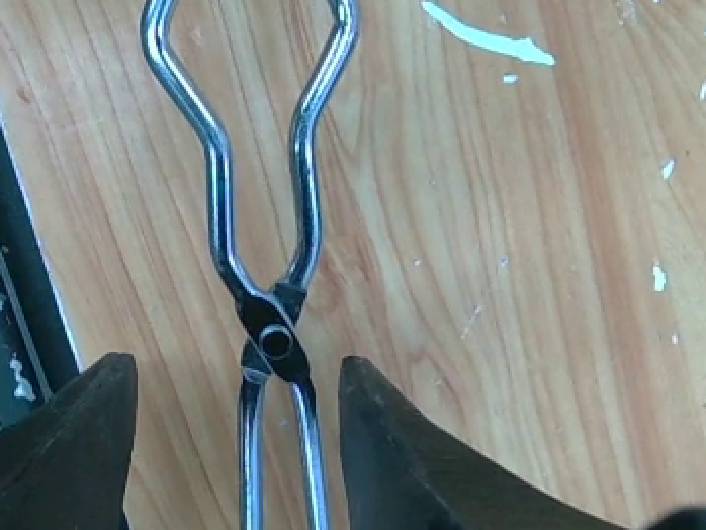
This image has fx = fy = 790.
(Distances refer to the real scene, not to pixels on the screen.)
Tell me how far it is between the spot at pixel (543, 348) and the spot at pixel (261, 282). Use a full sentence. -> The spot at pixel (543, 348) and the spot at pixel (261, 282) are 6.9 centimeters apart.
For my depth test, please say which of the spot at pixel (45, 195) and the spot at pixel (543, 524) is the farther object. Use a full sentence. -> Of the spot at pixel (45, 195) and the spot at pixel (543, 524), the camera is farther from the spot at pixel (45, 195).
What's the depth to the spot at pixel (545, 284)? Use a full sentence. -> The range from the camera to the spot at pixel (545, 284) is 19.2 centimeters.
